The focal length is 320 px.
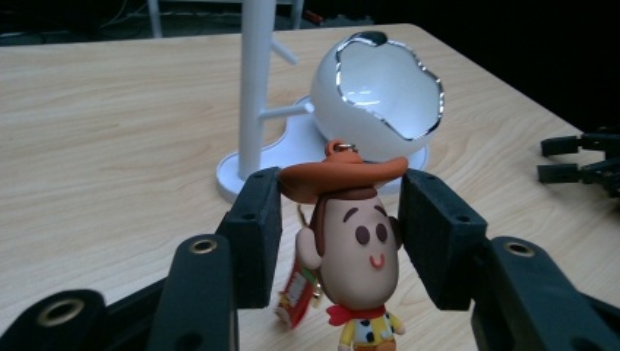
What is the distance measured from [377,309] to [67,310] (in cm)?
6.9

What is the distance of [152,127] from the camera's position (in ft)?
1.08

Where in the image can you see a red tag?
(297, 287)

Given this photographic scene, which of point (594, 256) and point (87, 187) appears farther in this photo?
point (594, 256)

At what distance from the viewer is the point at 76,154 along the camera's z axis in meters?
0.29

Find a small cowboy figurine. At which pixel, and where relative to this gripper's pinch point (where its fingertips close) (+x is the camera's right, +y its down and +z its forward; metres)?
(354, 253), offset (0.002, 0.014, -0.028)

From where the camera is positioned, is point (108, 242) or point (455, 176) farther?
point (455, 176)

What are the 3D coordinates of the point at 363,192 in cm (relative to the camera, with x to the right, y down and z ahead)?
(1.5, 0.5, 9.1)

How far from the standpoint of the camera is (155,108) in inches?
13.81

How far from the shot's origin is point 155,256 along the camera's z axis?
23.7 centimetres

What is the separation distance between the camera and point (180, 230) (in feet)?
0.84

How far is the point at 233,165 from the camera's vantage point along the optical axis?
11.65 inches

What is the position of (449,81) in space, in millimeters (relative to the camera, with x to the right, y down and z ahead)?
(240, -163, 544)

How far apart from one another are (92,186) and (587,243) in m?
0.49

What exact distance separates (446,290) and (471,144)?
0.40 meters

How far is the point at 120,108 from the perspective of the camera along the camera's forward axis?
34.0cm

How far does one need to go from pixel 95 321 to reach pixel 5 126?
1.160ft

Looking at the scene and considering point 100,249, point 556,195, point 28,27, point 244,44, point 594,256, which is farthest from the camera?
point 28,27

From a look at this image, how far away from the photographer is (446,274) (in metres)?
0.07
